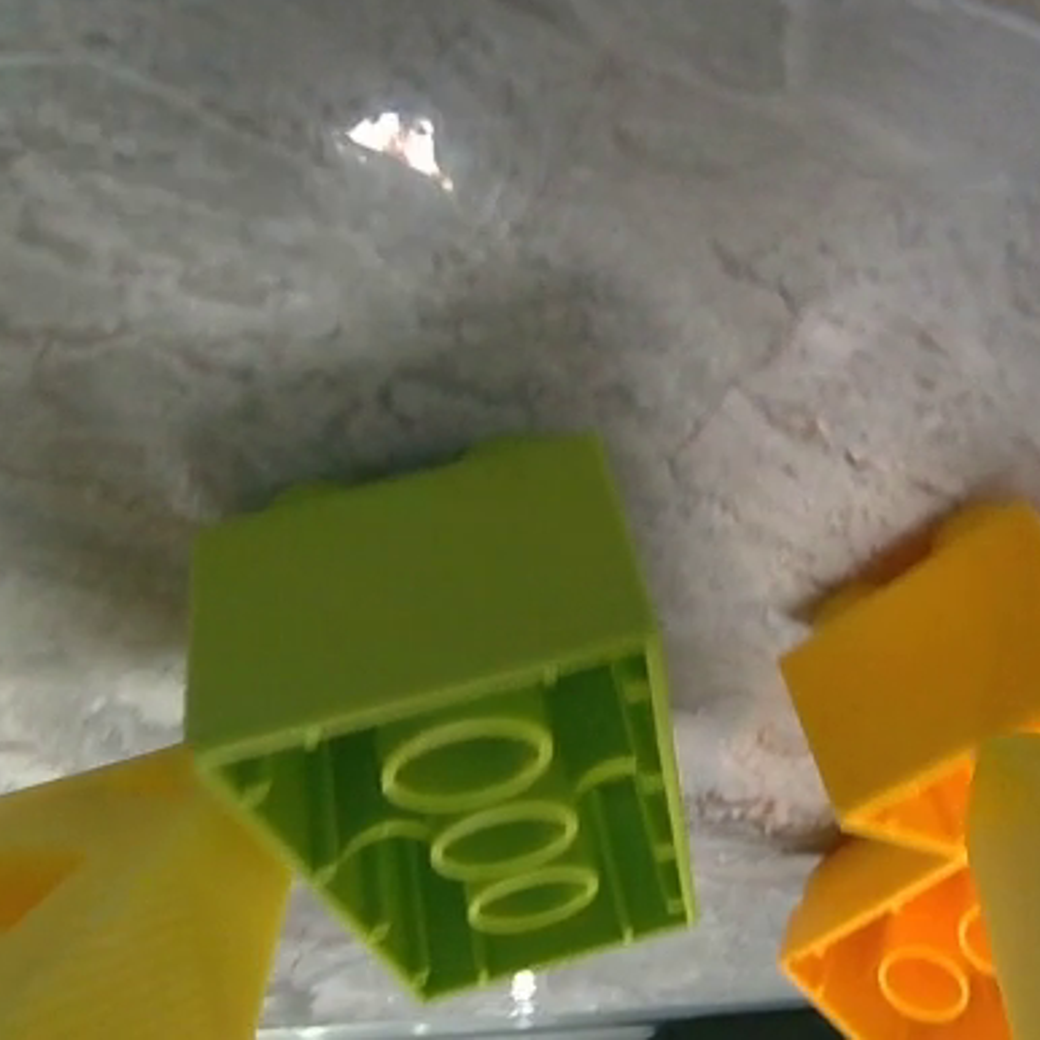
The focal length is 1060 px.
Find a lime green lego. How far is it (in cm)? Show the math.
Position in the image: (427, 701)
Opposite edges: (207, 780), (661, 673)
Size in pixels = sqrt((661 - 207)**2 + (780 - 673)**2) = 466 px
Real size ~ 3.2 cm
Depth = focal length * real size / size in pixels = 1060 * 3.2 / 466 = 7.3 cm
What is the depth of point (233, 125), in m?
0.062
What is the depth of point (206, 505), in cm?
8.4
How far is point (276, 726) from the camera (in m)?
0.068
